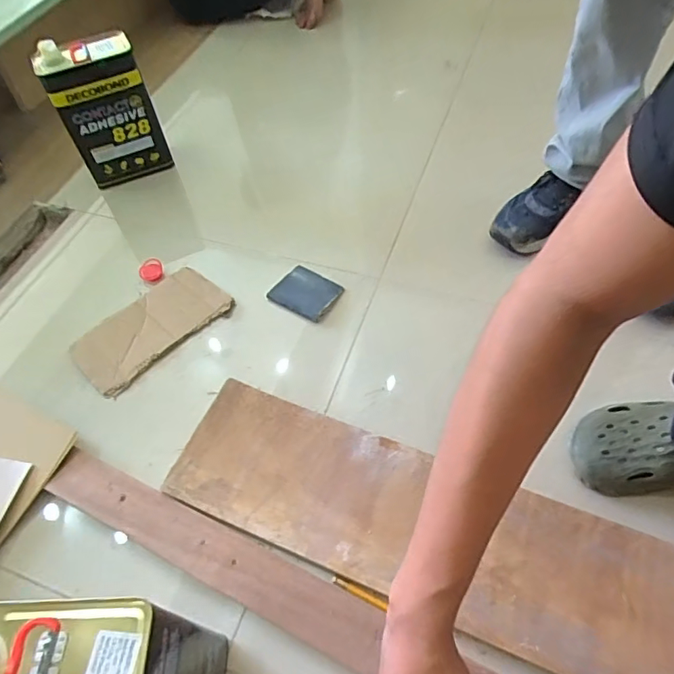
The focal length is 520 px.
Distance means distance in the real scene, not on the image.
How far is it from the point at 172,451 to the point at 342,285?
1.255 ft

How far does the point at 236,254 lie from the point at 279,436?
78.7 cm

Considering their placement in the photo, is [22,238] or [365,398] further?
[22,238]

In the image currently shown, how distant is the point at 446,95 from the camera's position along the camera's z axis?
140.5 cm

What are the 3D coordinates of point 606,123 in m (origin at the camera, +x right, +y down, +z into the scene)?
(0.395, -0.313, 0.755)

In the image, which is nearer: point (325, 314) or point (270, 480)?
point (270, 480)

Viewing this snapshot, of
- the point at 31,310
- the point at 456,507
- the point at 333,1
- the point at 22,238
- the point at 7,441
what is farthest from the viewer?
the point at 333,1

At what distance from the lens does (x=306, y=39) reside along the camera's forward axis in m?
1.58

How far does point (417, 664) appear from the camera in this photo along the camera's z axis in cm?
34.9

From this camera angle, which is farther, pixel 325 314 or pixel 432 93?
pixel 432 93

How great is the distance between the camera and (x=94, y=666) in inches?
14.98

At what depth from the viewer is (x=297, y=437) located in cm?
71.7

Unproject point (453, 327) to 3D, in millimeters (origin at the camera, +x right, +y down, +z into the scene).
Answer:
(186, -15, 827)

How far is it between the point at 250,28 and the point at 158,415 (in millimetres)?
1326

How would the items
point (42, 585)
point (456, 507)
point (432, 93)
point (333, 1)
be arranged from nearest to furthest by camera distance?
1. point (456, 507)
2. point (42, 585)
3. point (432, 93)
4. point (333, 1)

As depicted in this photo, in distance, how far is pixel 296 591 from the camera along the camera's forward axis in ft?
1.99

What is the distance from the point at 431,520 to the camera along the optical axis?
0.34 m

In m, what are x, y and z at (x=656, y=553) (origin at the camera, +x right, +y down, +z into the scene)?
(0.374, 0.254, 0.604)

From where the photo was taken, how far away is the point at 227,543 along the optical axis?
2.102 feet

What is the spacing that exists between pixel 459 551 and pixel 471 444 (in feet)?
0.26

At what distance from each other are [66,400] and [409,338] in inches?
20.82

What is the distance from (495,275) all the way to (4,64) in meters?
1.21

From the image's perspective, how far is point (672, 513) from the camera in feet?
2.17
